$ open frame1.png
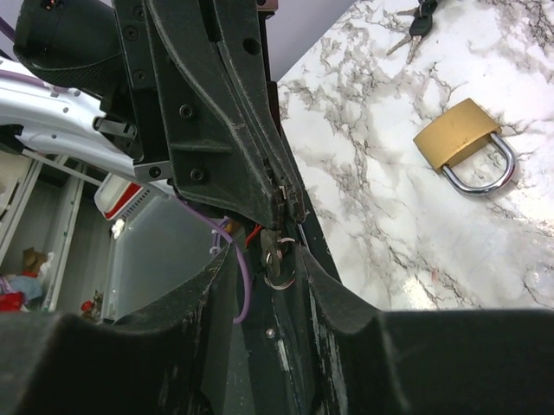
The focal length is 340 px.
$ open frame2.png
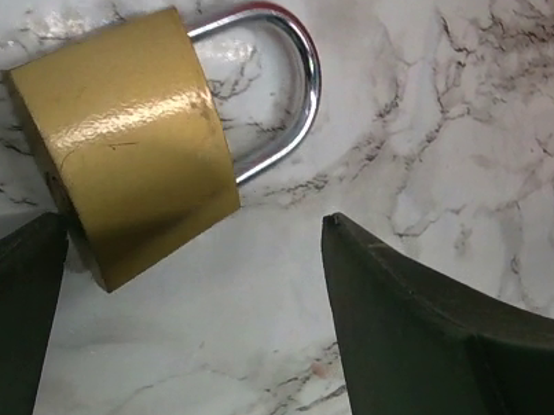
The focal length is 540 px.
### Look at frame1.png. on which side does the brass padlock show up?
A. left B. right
B. right

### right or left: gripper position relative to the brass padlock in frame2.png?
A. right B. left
A. right

